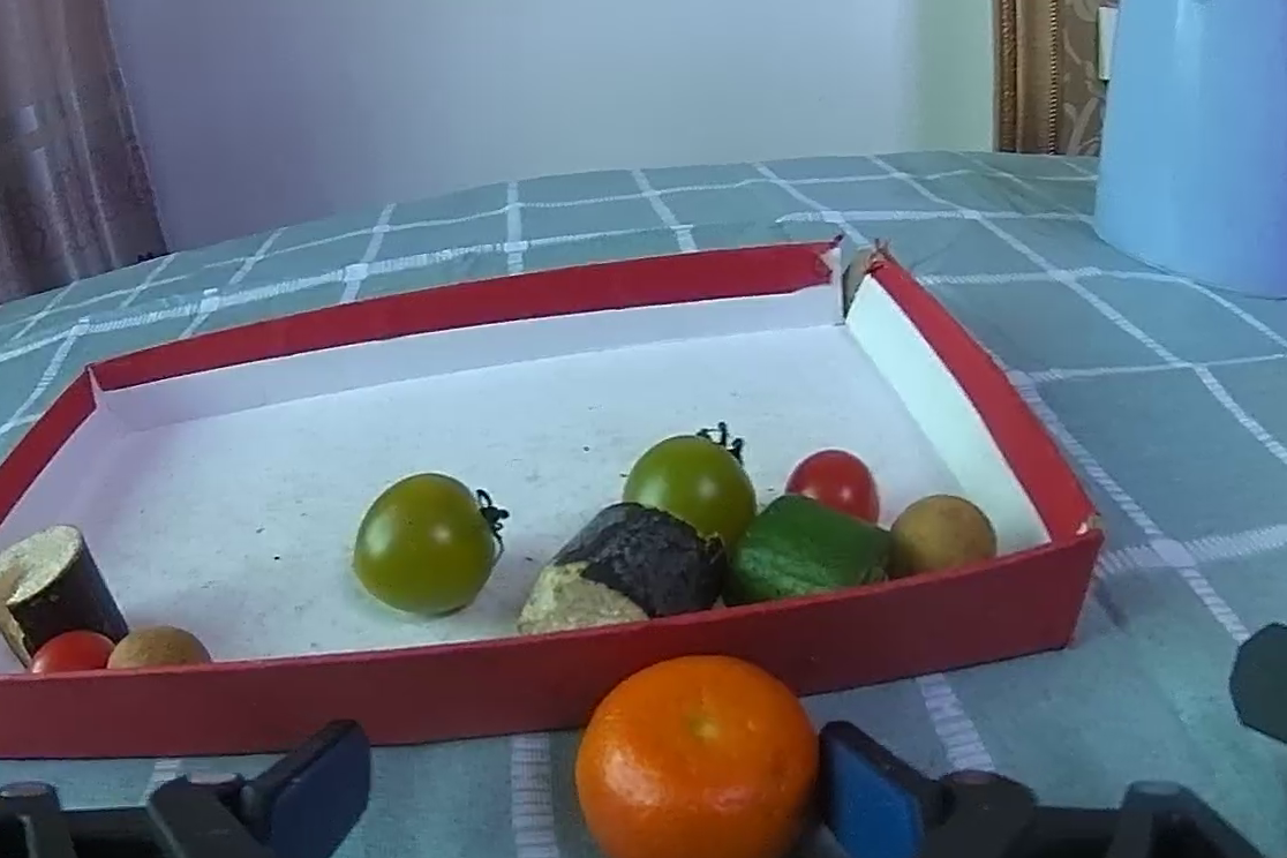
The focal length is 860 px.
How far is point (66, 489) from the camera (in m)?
0.283
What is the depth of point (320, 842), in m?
0.118
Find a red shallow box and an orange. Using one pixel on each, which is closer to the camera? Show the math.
Red shallow box: pixel (215, 468), depth ≈ 28.9 cm
Orange: pixel (702, 754), depth ≈ 13.8 cm
Comparison: 13.8 < 28.9
Closer to the camera: orange
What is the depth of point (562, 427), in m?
0.286
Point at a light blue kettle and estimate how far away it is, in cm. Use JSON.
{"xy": [1214, 110], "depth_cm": 32.6}
